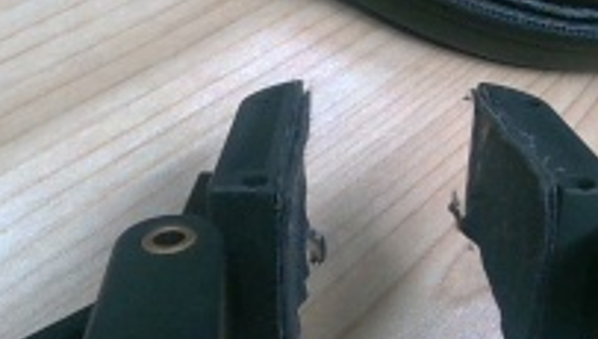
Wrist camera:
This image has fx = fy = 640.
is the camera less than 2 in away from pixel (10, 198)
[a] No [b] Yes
a

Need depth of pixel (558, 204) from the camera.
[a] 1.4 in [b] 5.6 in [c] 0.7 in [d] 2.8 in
d

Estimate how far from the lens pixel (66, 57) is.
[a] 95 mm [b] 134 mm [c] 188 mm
b

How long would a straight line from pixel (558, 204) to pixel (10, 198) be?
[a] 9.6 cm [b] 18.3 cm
a

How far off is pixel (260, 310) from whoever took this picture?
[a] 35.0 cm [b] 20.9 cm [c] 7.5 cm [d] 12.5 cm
c

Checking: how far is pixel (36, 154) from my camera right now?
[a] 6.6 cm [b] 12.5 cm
b

